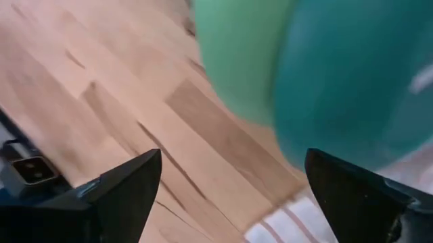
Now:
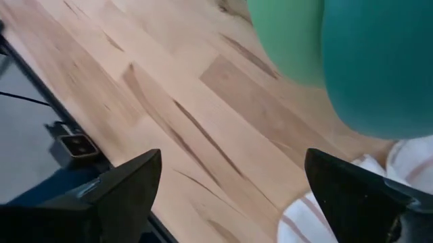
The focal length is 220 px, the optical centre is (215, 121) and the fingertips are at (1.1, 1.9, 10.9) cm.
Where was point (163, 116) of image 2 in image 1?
[126, 137]
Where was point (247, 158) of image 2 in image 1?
[212, 183]
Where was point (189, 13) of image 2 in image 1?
[155, 34]
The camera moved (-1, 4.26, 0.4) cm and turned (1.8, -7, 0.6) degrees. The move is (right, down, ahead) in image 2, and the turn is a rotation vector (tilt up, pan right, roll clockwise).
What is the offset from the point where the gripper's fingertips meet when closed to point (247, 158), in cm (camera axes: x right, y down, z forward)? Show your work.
Same point in image 1: (212, 183)
Lens distortion: small
With the camera's turn undone = (212, 183) rotated by (-1.8, 7, -0.6) degrees = (240, 191)
Disparity in y = 191 - 158 = 33 px
Pixels from centre = 191 - 121 = 70 px
Depth = (focal length * move down - pixels from centre * move ahead) / disparity = (220 * 4.26 - 70 * 0.4) / 33 = (937.2 - 28) / 33 = 909.2 / 33 = 27.6 cm
Right of the camera = (x - centre x) * depth / focal length = (247 - 215) * 27.6 / 220 = 4.0 cm
Down from the camera = (y - centre y) * depth / focal length = (158 - 121) * 27.6 / 220 = 4.6 cm
From the fingertips = (right, down, depth) - fingertips = (4.0, 4.6, 27.6) - (1.1, 1.9, 10.9) = (2.9, 2.7, 16.7) cm
If I closed now, would that point be between the fingertips? no
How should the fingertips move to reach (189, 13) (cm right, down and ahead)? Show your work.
Same point in image 1: (155, 34)
Lens distortion: small
With the camera's turn undone = (155, 34) rotated by (-1.8, 7, -0.6) degrees = (183, 44)
Disparity in y = 44 - 13 = 31 px
Pixels from centre = 44 - 121 = -77 px
Depth = (focal length * move down - pixels from centre * move ahead) / disparity = (220 * 4.26 - (-77) * 0.4) / 31 = (937.2 - (-30.8)) / 31 = 968 / 31 = 31.2 cm
Right of the camera = (x - centre x) * depth / focal length = (189 - 215) * 31.2 / 220 = -3.7 cm
Down from the camera = (y - centre y) * depth / focal length = (13 - 121) * 31.2 / 220 = -15.3 cm
From the fingertips = (right, down, depth) - fingertips = (-3.7, -15.3, 31.2) - (1.1, 1.9, 10.9) = (-4.8, -17.2, 20.3) cm
If I closed now, would that point be between the fingertips? no
